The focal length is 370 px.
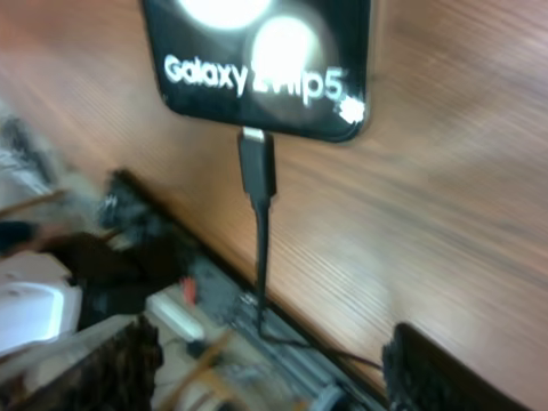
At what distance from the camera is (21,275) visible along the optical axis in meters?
0.29

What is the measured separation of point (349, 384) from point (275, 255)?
15.0cm

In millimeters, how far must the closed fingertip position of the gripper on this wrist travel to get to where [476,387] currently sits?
47

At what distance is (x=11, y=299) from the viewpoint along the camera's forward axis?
0.899 feet

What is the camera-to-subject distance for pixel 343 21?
0.08 meters

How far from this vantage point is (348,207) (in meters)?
0.34

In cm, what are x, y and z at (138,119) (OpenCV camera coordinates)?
(-17.2, -11.0, 47.4)

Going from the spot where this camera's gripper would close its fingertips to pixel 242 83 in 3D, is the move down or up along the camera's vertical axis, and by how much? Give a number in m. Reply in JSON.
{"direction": "up", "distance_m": 0.067}

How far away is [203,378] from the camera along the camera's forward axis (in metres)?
1.66

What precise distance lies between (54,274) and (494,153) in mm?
356

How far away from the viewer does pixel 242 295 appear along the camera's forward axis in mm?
414

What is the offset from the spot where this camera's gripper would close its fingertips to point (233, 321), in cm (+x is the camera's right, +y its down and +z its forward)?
(-4.8, 10.1, 33.9)

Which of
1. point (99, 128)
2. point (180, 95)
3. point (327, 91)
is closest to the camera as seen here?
point (327, 91)

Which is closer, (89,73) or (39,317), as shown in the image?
(39,317)

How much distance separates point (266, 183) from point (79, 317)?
286 mm

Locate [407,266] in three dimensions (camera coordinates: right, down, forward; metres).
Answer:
(0.117, 0.054, 0.324)

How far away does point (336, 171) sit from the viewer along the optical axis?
341mm

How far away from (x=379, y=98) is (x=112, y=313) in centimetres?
31.2

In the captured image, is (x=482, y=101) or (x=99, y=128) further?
(x=99, y=128)

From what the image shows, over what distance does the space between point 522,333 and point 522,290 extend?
0.04 metres

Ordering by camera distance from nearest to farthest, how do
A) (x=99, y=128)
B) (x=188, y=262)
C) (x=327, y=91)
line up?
(x=327, y=91)
(x=188, y=262)
(x=99, y=128)

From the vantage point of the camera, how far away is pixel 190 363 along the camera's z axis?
1.75 metres

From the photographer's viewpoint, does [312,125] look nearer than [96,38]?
Yes

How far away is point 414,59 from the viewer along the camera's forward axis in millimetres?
285

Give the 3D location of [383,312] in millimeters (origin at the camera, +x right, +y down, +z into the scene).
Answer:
(102, 100, 346)

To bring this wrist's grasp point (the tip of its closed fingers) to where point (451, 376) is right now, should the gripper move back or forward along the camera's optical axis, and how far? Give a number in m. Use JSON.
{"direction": "back", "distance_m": 0.030}
